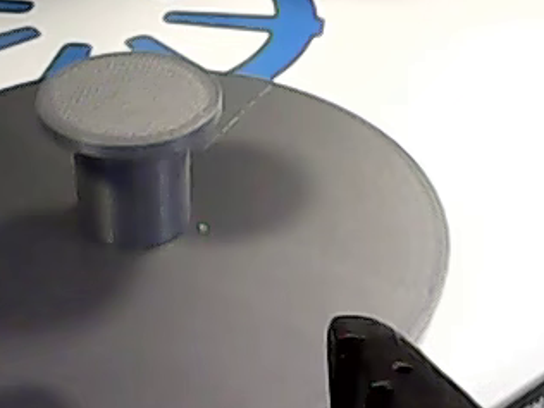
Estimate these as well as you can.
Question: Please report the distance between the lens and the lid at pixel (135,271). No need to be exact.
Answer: 16 cm

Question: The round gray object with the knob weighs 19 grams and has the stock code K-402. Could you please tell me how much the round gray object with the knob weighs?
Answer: It weighs 19 grams.

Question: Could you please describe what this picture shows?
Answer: A round gray object with a raised, flat-topped knob sits on a white surface, with a blue shape behind it and a dark gripper finger at the bottom edge.

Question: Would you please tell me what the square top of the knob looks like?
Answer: The top of the knob is actually round, and it is gray and flat.

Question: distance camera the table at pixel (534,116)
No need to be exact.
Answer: 21 cm

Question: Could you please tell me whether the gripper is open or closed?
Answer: Unclear; only one finger is clearly visible.

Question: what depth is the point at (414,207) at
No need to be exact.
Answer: 17 cm

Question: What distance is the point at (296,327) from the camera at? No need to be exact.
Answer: 15 cm

